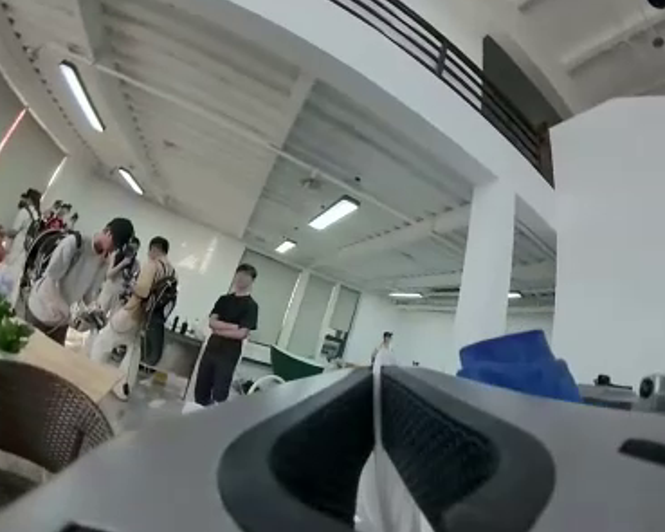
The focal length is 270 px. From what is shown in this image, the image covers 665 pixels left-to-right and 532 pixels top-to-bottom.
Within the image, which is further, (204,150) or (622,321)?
(204,150)

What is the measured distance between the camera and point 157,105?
2.459 m

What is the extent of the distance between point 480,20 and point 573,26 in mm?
1508

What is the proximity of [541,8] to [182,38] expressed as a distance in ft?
14.153

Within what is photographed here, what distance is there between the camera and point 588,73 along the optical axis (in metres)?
2.557

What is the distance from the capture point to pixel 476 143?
61.94 inches

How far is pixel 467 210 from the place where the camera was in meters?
2.567

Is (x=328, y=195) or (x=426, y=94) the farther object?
(x=328, y=195)

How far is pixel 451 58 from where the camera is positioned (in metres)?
1.851

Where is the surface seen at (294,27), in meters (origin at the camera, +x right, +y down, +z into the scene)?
(-0.238, -1.215, 1.112)

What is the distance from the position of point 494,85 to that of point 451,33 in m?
0.873

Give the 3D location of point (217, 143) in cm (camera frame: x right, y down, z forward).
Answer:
(-136.4, -138.0, 288.9)

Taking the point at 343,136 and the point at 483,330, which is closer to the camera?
the point at 483,330

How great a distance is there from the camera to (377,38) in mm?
1327

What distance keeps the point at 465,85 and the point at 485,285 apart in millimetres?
1772

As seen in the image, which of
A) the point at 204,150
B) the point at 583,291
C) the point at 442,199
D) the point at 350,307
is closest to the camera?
the point at 583,291

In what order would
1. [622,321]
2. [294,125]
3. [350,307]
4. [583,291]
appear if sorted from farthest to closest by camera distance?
[350,307]
[294,125]
[583,291]
[622,321]

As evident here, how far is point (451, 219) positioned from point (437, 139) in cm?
142.5

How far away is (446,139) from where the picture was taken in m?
1.483

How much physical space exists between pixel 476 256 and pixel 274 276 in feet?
16.569

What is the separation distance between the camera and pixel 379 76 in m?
1.293

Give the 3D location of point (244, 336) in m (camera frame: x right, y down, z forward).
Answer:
(-0.795, 0.632, 2.414)

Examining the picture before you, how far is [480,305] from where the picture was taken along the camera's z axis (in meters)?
1.490
